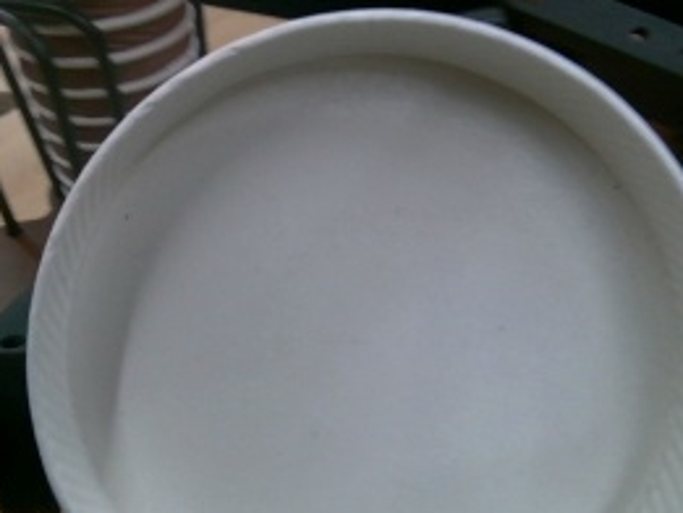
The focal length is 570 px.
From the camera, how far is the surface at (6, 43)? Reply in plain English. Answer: Relative to the camera, the surface at (6, 43) sits at a depth of 24.5 cm.
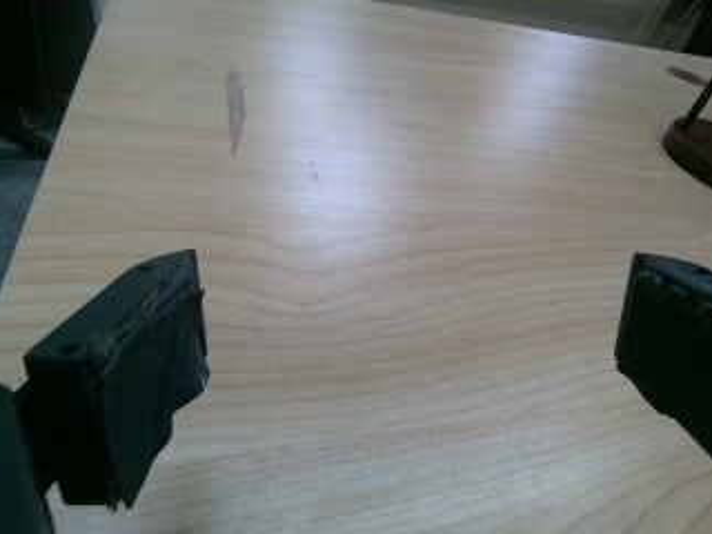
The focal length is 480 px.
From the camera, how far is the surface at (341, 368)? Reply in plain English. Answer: Relative to the camera, the surface at (341, 368) sits at a depth of 14.8 cm.
